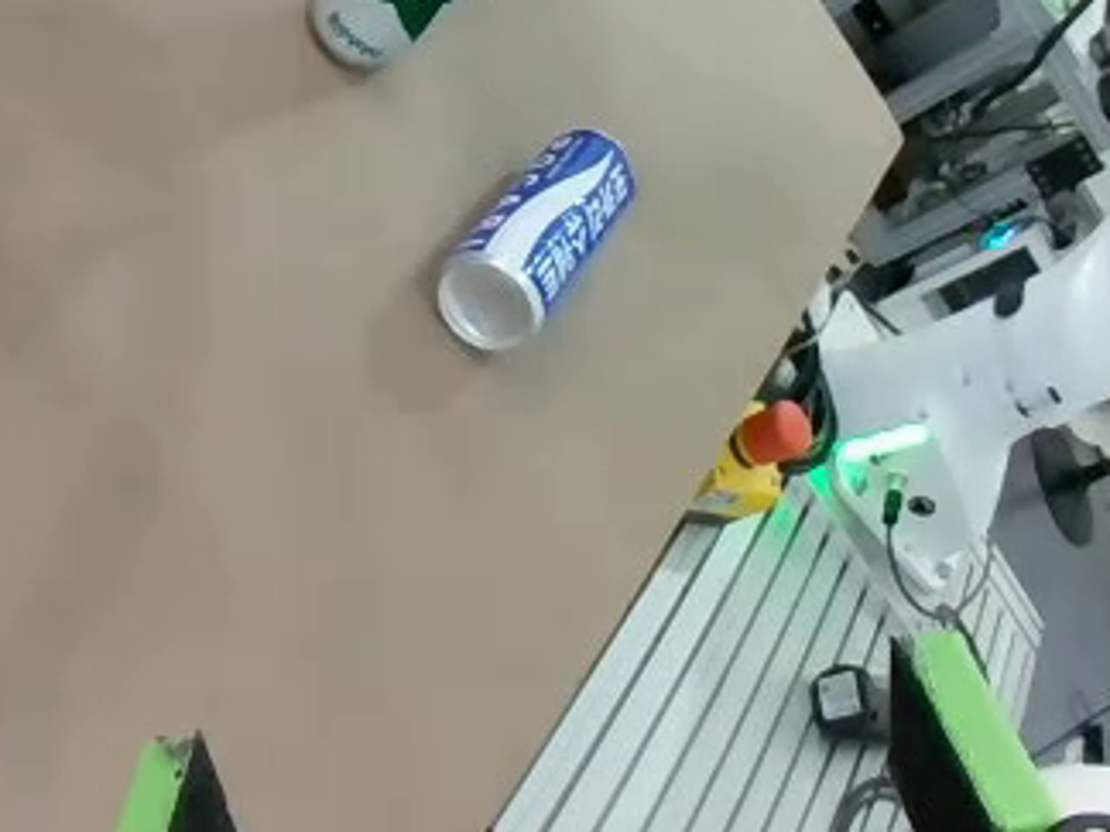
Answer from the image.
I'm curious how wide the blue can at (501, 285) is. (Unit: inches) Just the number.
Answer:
1.9
